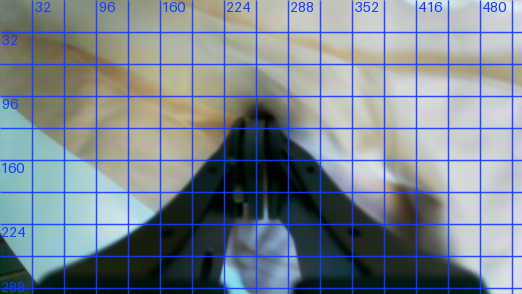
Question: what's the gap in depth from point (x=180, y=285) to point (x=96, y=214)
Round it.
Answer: 14 cm

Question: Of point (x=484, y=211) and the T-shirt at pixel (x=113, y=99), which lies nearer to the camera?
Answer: point (x=484, y=211)

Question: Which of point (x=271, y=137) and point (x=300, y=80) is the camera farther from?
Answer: point (x=300, y=80)

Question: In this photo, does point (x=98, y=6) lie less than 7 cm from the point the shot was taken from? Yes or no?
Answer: no

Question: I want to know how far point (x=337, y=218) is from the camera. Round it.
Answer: 6 cm

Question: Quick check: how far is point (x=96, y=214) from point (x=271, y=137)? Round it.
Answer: 16 cm

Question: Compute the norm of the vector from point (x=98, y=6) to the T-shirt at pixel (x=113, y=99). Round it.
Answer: 6 cm

